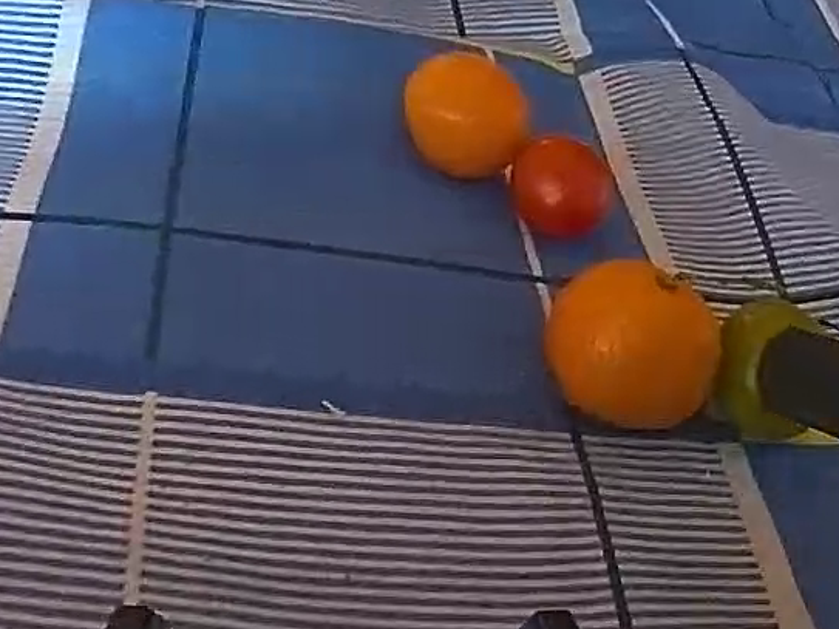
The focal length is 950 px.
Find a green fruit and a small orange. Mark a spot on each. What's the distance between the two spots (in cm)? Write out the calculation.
Green fruit: pixel (762, 319), depth ≈ 20.6 cm
Small orange: pixel (634, 346), depth ≈ 19.6 cm
Gap in the image plane ≈ 3.7 cm
Depth gap = 20.6 - 19.6 = 1.0 cm
Straight-line distance = √(gap in the image plane² + depth gap²) = √(3.7² + 1.0²) = 3.8 cm
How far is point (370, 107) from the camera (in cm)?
27.0
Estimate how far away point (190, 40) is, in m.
0.265
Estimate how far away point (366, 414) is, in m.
0.199
